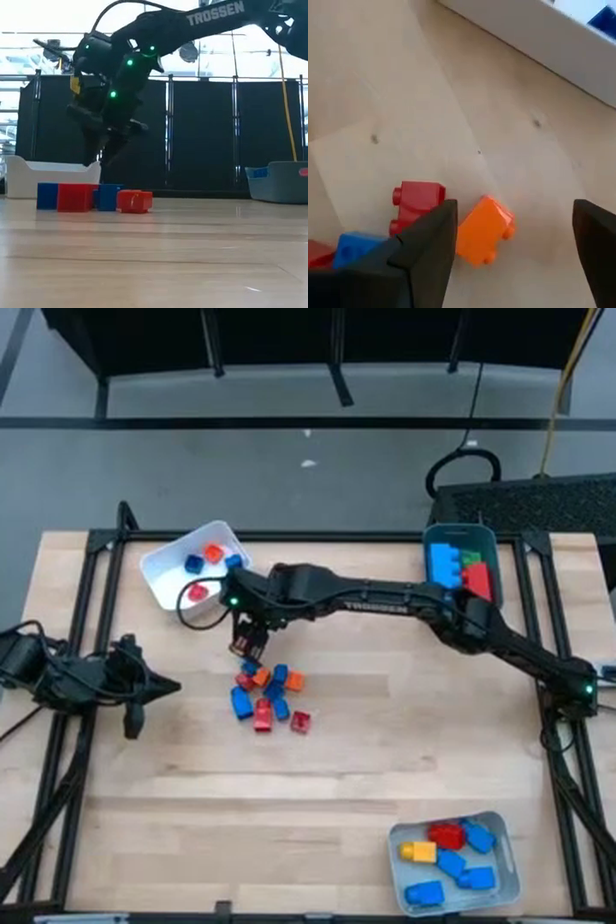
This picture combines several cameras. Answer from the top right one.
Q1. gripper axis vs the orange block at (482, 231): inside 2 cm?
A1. No.

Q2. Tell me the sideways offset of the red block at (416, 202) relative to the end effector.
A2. 4.7 cm left.

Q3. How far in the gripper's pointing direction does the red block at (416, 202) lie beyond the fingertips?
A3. 3.1 cm.

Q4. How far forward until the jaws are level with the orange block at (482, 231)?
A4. 2.5 cm.

